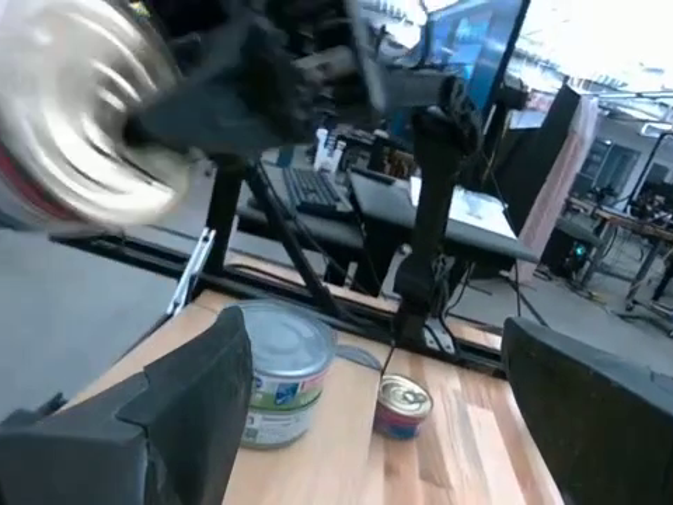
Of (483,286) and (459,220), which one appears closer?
(459,220)

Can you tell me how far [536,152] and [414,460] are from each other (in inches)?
135.30

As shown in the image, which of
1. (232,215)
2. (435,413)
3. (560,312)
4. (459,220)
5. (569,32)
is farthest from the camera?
(569,32)

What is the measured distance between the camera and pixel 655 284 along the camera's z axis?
188.81 inches

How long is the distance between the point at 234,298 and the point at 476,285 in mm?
3507

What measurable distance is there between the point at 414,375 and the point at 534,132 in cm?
328.9

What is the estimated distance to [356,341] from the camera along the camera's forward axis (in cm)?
76.3

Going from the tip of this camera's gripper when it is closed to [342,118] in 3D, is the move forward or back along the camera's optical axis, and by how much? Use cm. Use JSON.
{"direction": "forward", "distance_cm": 12.5}

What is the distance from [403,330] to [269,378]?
536 mm

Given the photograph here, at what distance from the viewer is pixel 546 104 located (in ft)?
11.696

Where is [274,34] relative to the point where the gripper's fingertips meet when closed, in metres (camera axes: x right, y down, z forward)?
(-0.040, -0.119, 0.098)

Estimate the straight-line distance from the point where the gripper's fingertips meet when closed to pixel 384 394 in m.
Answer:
0.499

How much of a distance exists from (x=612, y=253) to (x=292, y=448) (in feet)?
19.274

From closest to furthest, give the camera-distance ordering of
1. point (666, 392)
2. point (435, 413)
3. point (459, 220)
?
1. point (666, 392)
2. point (435, 413)
3. point (459, 220)

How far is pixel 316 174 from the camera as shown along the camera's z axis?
1.479 metres

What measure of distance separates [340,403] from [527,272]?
4378 mm

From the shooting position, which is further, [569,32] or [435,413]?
[569,32]

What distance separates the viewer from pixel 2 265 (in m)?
2.171

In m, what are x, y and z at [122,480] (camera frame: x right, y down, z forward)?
(-0.026, 0.028, 0.055)

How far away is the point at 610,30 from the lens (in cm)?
470.6

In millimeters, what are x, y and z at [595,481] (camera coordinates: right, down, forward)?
(43, 38, 74)

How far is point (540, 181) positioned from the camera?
357.8 cm

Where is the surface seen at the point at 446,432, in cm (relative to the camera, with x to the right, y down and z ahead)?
(14.9, 24.3, 60.7)

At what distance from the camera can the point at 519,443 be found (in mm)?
631

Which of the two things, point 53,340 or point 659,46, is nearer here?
point 53,340

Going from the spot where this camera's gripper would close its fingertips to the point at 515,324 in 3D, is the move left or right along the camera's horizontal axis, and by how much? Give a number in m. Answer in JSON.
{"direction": "right", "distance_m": 0.028}

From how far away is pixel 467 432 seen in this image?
620mm
